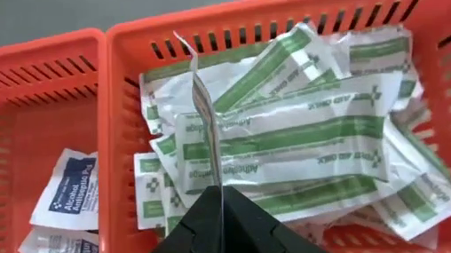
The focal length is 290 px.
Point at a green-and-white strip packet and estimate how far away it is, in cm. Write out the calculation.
Position in the image: (434, 197)
Opposite edges: (379, 214), (439, 159)
Apparent size = sqrt((439 - 379)^2 + (214 - 159)^2) = 81 px
Actual size ≈ 3.2 cm
Distance from the camera = focal length * actual size / apparent size = 290 * 3.2 / 81 = 11.5 cm
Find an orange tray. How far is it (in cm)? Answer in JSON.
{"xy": [221, 27], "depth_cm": 12.3}
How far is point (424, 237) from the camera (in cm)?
11.1
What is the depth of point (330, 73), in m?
0.107
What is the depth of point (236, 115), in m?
0.116
